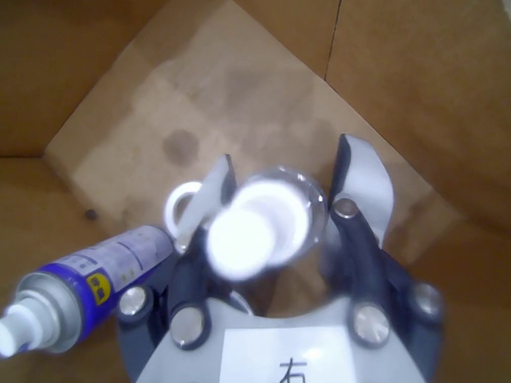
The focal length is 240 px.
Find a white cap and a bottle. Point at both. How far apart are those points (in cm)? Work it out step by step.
White cap: at (27, 325), depth ≈ 9.9 cm
Bottle: at (70, 295), depth ≈ 11.4 cm
Gap across the image ≈ 1.3 cm
Depth gap = 11.4 - 9.9 = 1.5 cm
Distance = √(gap across the image² + depth gap²) = √(1.3² + 1.5²) = 2.0 cm
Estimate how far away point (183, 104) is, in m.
0.197
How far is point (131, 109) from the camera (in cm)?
20.3
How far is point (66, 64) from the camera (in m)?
0.179
